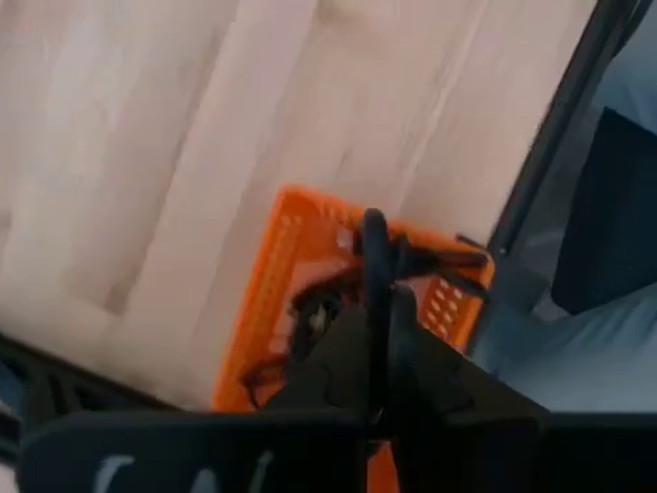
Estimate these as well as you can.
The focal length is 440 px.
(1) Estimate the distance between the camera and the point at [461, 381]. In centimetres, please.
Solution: ~6.7 cm.
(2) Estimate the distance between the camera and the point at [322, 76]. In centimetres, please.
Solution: ~26.9 cm.
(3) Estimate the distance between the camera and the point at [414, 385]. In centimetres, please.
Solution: ~7.2 cm.
